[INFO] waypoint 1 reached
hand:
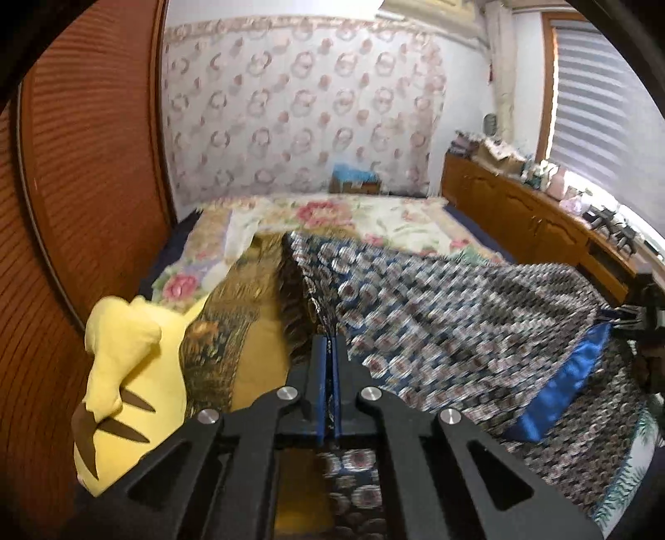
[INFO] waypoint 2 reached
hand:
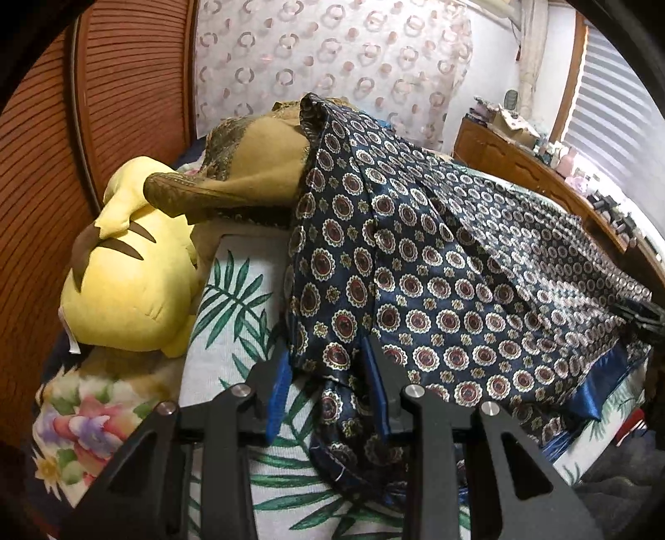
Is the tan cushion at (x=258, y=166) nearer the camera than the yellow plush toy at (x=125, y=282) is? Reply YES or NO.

YES

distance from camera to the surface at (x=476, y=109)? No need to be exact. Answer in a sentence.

It's roughly 1597 mm from the lens.

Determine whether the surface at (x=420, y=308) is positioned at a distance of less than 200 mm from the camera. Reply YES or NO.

YES

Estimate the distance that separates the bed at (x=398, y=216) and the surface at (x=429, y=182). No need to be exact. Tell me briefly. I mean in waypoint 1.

Approximately 1136 mm.

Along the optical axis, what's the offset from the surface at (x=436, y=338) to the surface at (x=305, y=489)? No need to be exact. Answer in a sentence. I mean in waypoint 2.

I'd say -49 mm.

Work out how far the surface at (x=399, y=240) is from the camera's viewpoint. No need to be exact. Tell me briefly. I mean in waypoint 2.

Roughly 153 mm.

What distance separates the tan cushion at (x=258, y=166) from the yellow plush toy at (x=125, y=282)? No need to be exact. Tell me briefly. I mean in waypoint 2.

Straight line: 241 mm.

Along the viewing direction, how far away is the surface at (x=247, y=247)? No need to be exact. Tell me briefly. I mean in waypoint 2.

170 mm.

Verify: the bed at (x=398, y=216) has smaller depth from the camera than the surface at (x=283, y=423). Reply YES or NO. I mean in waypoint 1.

NO

